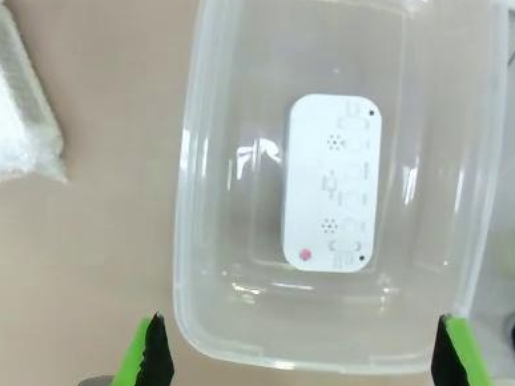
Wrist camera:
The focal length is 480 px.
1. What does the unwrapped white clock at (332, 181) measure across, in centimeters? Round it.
7 cm
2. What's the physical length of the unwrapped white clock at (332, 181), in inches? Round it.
5 in.
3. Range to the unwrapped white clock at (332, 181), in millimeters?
It's 361 mm away.
